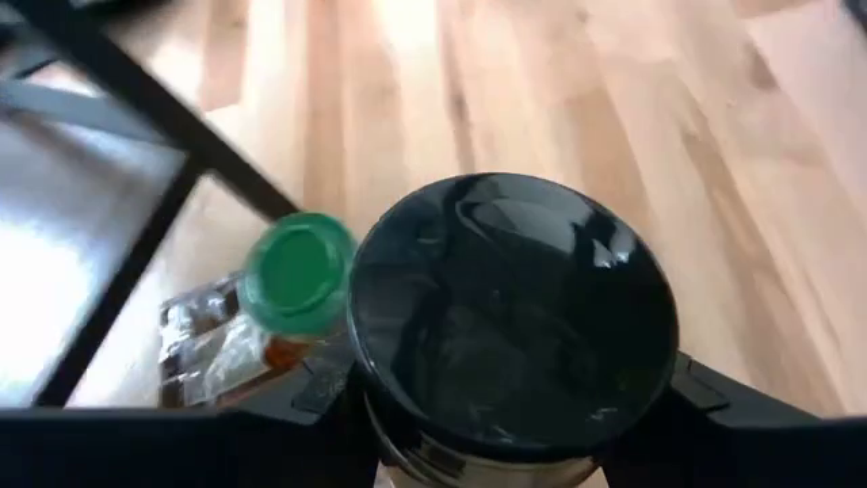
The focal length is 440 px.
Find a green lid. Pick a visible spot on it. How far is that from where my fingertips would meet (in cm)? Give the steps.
Where the fingertips would meet: at (476, 324), depth ≈ 11.0 cm
Green lid: at (300, 259), depth ≈ 15.4 cm
Forward = object depth - fingertip depth = 15.4 - 11.0 = 4.4 cm
Right of the fingertips ≈ -5.8 cm
Down from the fingertips ≈ -1.5 cm
Straight-line distance = √(forward² + right² + down²) = √(4.4² + (-5.8)² + (-1.5)²) = 7.4 cm
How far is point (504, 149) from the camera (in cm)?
28.0
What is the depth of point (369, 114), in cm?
31.9
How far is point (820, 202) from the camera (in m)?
0.222
